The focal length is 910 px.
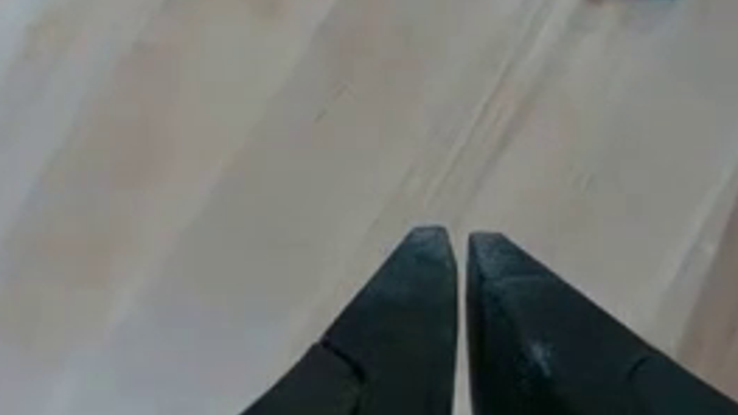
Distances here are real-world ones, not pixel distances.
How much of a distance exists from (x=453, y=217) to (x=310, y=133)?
5.1cm

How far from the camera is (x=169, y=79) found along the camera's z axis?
0.275 meters

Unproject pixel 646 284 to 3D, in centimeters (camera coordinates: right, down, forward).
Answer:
(8.7, 2.4, 28.5)

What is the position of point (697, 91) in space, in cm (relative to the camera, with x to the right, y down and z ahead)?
(10.6, -3.8, 28.9)

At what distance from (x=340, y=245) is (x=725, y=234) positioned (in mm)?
122

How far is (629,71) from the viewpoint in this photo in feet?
0.941

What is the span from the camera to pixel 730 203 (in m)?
0.288

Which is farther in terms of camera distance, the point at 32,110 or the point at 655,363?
the point at 32,110

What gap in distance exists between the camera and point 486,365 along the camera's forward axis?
9.2 cm

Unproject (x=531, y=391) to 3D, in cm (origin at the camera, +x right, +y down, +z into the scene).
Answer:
(1.4, 1.5, 7.8)

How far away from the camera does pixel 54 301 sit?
270mm

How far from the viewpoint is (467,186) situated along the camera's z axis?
28.1cm

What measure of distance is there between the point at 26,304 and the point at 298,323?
79 mm

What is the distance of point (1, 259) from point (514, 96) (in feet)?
0.530

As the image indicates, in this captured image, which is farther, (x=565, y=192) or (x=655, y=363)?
(x=565, y=192)

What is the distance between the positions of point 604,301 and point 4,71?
0.195 meters

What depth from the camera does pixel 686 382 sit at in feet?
0.234

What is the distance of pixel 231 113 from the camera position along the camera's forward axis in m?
0.276

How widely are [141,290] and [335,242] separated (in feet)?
0.192

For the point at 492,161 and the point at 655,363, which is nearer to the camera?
the point at 655,363

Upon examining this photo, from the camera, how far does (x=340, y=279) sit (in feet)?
0.909
